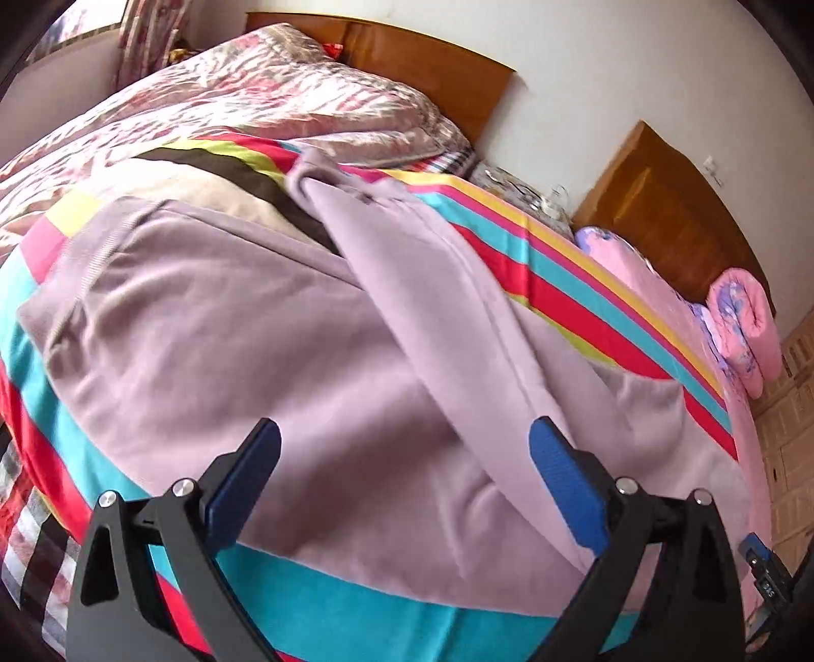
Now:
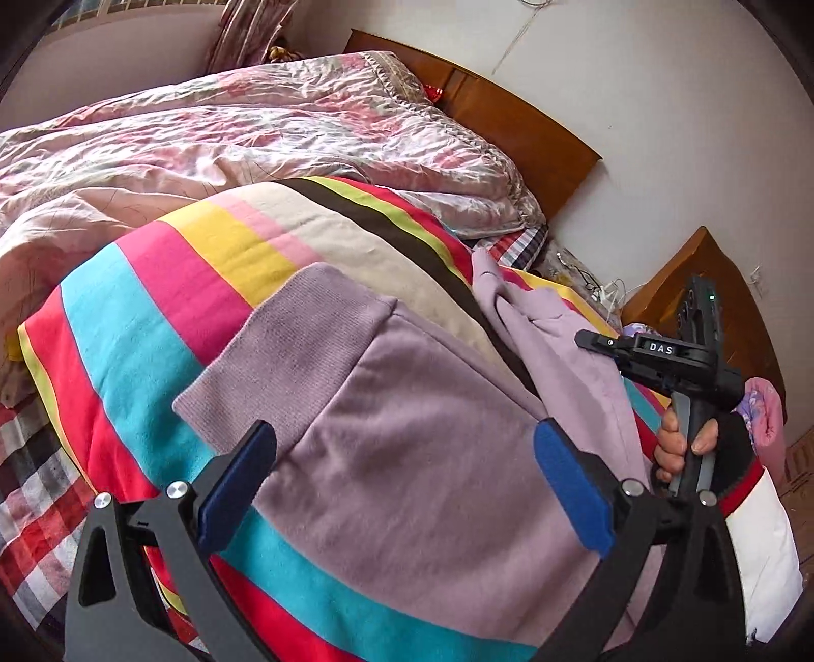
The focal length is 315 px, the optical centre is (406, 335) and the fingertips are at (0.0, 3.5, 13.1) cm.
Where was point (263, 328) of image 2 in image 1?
[69, 250]
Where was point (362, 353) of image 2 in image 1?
[122, 242]
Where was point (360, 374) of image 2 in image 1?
[117, 257]
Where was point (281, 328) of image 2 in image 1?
[78, 246]
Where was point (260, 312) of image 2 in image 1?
[71, 241]
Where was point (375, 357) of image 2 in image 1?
[130, 241]
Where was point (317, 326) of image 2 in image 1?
[100, 236]
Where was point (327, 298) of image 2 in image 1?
[112, 216]
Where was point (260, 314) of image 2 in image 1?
[71, 242]
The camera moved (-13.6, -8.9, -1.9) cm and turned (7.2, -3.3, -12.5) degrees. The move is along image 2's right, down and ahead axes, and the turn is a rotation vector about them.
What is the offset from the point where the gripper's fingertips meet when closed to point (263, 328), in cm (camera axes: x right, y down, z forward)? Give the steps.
Same point in image 1: (69, 250)
Lens distortion: too large to triangulate
Depth: about 15.4 cm
Right of the camera: about -7.6 cm
Down from the camera: about -0.3 cm
Offset = (right, down, depth) - fingertips = (-7.6, -0.3, 15.4) - (0.0, 3.5, 13.1) = (-7.6, -3.8, 2.3) cm
Would the fingertips close on that exact spot? no
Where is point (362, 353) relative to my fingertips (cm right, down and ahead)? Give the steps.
Same point in image 1: (122, 242)
Lens distortion: too large to triangulate
Depth: about 17.1 cm
Right of the camera = (x - centre x) * depth / focal length = (362 - 406) * 17.1 / 315 = -2.4 cm
Down from the camera = (y - centre y) * depth / focal length = (353 - 335) * 17.1 / 315 = 1.0 cm
Offset = (right, down, depth) - fingertips = (-2.4, 1.0, 17.1) - (0.0, 3.5, 13.1) = (-2.4, -2.5, 4.0) cm
Would the fingertips close on that exact spot? no
